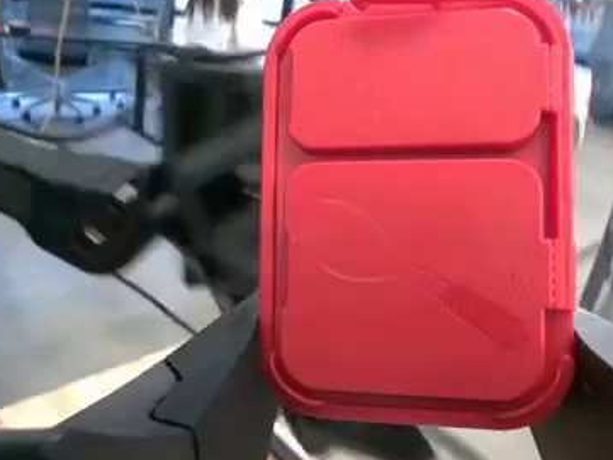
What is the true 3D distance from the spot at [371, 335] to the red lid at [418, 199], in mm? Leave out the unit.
21
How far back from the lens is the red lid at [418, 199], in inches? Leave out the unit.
3.2
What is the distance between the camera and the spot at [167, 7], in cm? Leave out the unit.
460.9
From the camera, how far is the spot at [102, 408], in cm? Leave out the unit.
6.5
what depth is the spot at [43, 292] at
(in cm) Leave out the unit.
250.5
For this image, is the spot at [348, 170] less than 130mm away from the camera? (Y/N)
Y
